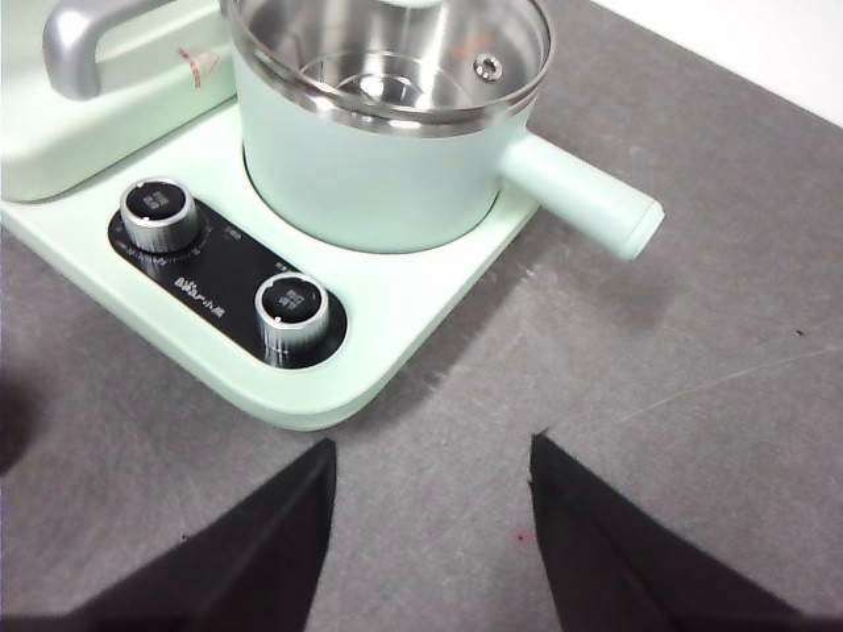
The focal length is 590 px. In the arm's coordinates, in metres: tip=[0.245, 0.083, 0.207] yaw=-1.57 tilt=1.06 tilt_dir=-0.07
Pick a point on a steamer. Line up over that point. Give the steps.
Steamer: at (382, 171)
Where the gripper would land: below the picture
Gap right in the picture ~ -0.016 m
Gap up in the picture ~ 0.169 m
Picture right, in the arm's axes = (cos(yaw), sin(yaw)) = (cos(-1.57), sin(-1.57)) = (0.001, -1.000)
Picture up, in the arm's axes = (-sin(yaw), cos(yaw)) = (1.000, 0.001)
Move = gap right * picture right + gap up * picture up = -0.016 * (0.001, -1.000) + 0.169 * (1.000, 0.001) = (0.169, 0.016) m
Goal = tip + move = (0.245, 0.083) + (0.169, 0.016) = (0.414, 0.099) m
Distance to move = sqrt(0.169**2 + 0.016**2) = 0.170 m
Lined up already (within 0.02 m)? 0.170 >= 0.02, so no
